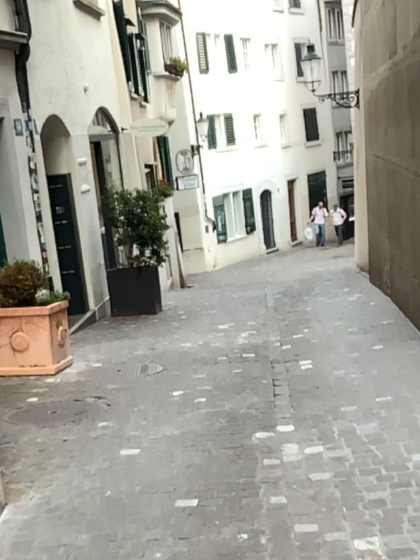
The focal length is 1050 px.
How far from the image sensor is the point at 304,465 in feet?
16.2

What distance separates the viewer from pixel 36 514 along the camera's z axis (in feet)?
14.9

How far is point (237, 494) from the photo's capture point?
461 centimetres

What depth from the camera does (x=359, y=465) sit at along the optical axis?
4858 mm
